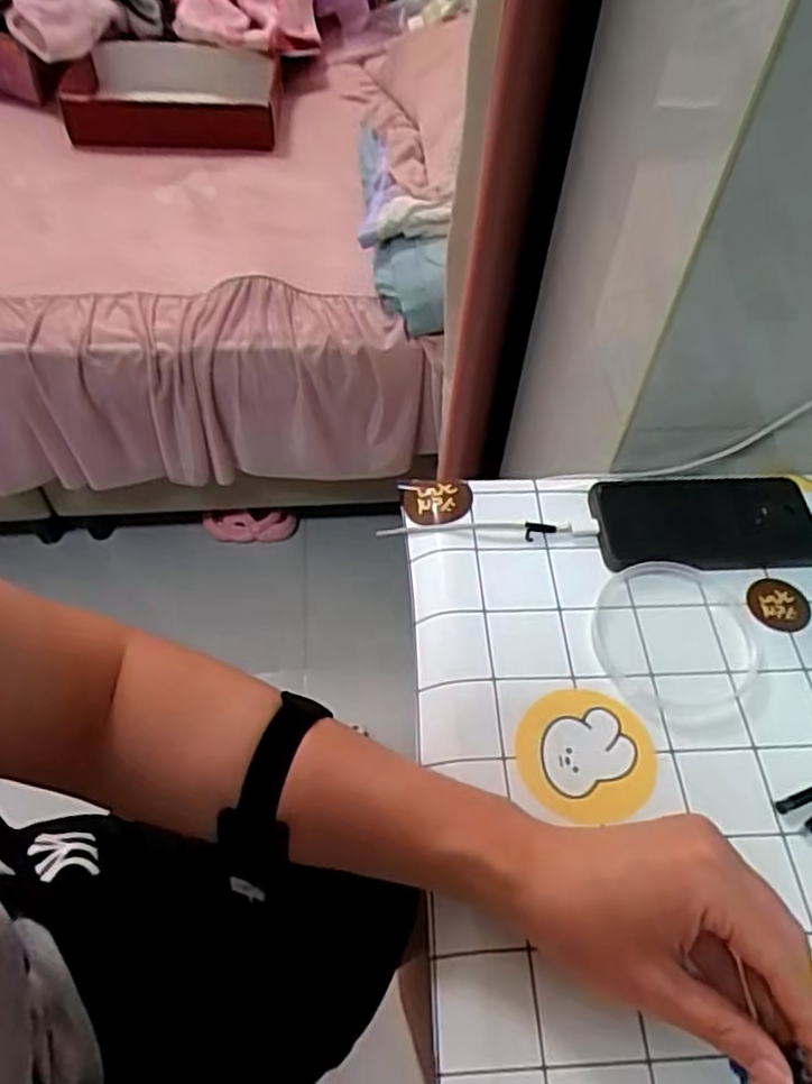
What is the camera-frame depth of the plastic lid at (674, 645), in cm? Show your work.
Edge pixels: (593, 645), (757, 645)
True size parallel to the image plane ≈ 10.3 cm
Size in the image = 757 − 593 = 164 px
Focal length ≈ 760 px
Depth = focal length × true size ÷ size in the image = 760 × 10.3 ÷ 164 = 47.7 cm
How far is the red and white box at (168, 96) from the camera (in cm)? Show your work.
Edge pixels: (58, 92), (278, 99)
True size parallel to the image plane ≈ 36.4 cm
Size in the image = √((278 − 58)² + (99 − 92)²) = 220 px
Depth = focal length × true size ÷ size in the image = 760 × 36.4 ÷ 220 = 125.7 cm
